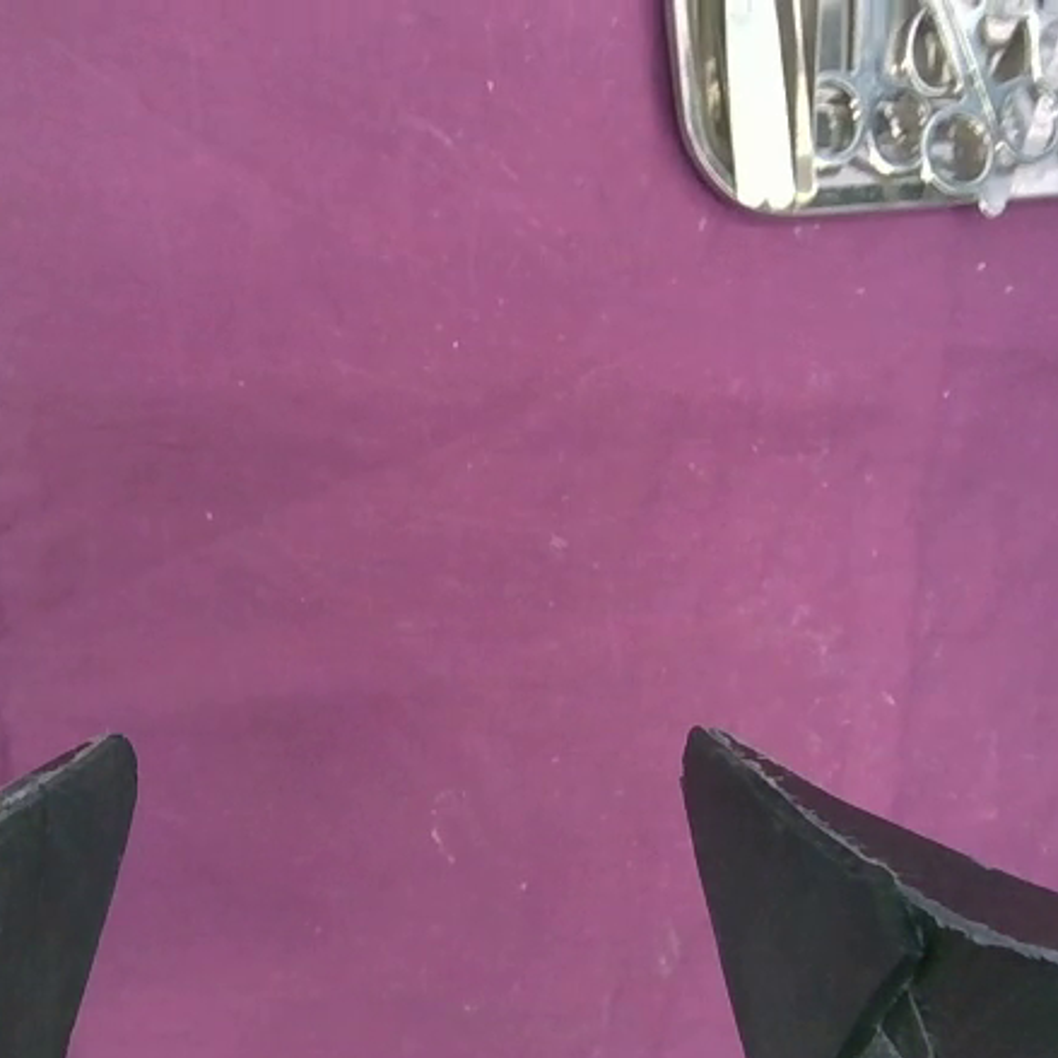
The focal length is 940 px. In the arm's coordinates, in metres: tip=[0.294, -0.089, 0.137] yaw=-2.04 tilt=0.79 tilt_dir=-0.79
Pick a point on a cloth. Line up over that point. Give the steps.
Cloth: pixel (415, 459)
Going straight down, the gripper lands at: (294, 633)
Offset right in the picture ≈ 0.036 m
Offset up in the picture ≈ 0.049 m
Picture right, in the arm's axes = (cos(yaw), sin(yaw)) = (cos(-2.04), sin(-2.04)) = (-0.452, -0.892)
Picture up, in the arm's axes = (-sin(yaw), cos(yaw)) = (0.892, -0.452)
Move = offset right × picture right + offset up × picture up = 0.036 × (-0.452, -0.892) + 0.049 × (0.892, -0.452) = (0.027, -0.054) m
New position = tip + move = (0.294, -0.089) + (0.027, -0.054) = (0.321, -0.143) m
Length of the move = √(0.027² + (-0.054)²) = 0.060 m
Already lined up (within 0.02 m)? 0.060 ≥ 0.02, so no
